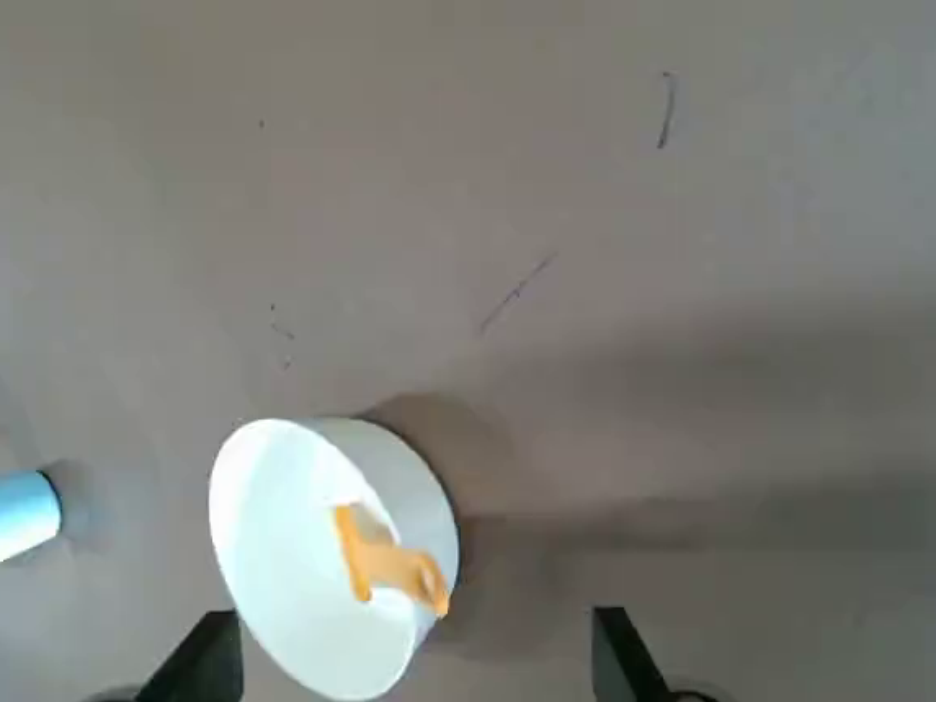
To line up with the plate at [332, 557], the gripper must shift left.
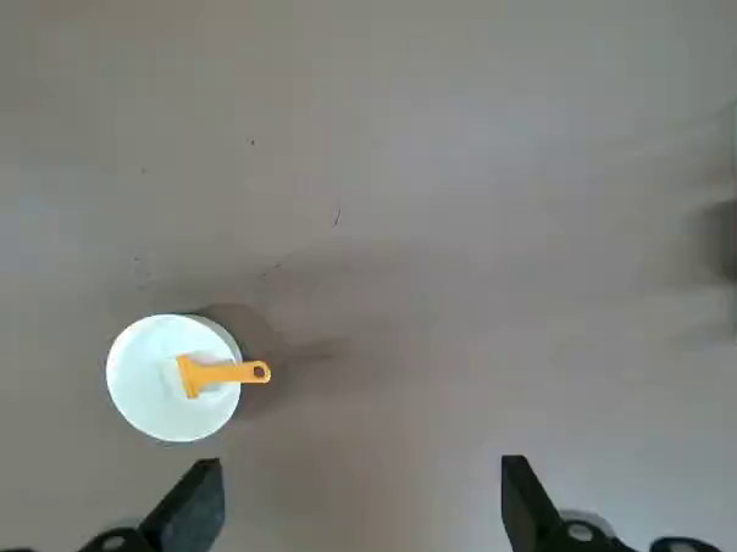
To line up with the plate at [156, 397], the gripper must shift left.
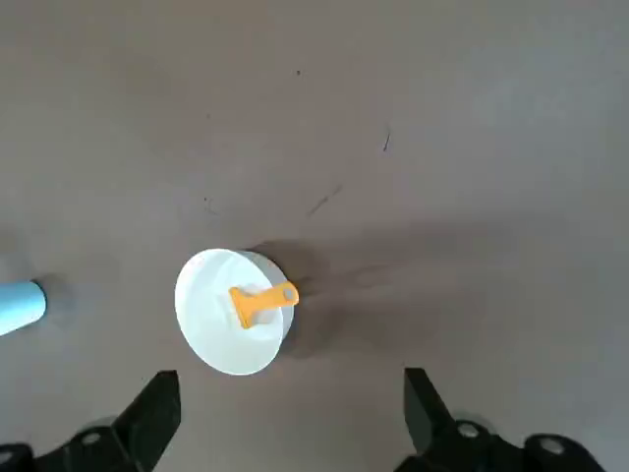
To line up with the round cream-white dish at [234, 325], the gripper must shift left.
